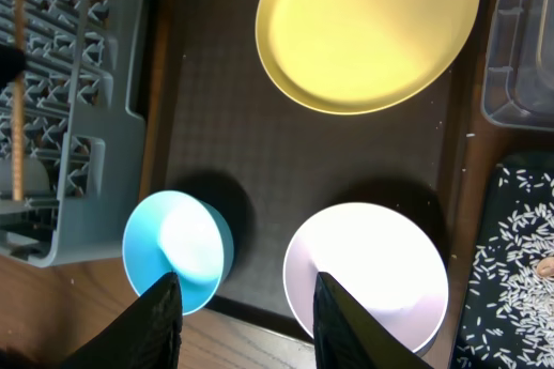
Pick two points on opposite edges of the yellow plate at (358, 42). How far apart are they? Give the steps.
Real span ≈ 17.1 cm
Edges: (258, 49), (460, 49)
Span in pixels = 460 - 258 = 202 px
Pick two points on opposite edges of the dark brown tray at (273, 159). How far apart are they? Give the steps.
Real span ≈ 31.9 cm
Edges: (147, 139), (457, 189)
Span in pixels = √((457 - 147)² + (189 - 139)²) = 314 px
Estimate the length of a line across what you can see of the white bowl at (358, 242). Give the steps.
Real span ≈ 12.0 cm
Edges: (284, 261), (447, 285)
Span in pixels = √((447 - 284)² + (285 - 261)²) = 165 px
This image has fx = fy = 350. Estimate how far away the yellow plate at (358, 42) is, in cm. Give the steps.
Distance = focal length · real span / span in pixels = 350 · 17.1 / 202 = 29.6 cm
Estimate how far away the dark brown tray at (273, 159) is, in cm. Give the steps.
Distance = focal length · real span / span in pixels = 350 · 31.9 / 314 = 35.6 cm
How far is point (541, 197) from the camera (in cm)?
25.5
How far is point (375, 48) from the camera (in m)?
0.31
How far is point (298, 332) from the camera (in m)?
0.32
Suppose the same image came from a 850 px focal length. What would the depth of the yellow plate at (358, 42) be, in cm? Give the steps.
Distance = focal length · real span / span in pixels = 850 · 17.1 / 202 = 72.0 cm
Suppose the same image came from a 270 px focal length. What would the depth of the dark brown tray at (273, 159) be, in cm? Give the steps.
Distance = focal length · real span / span in pixels = 270 · 31.9 / 314 = 27.4 cm
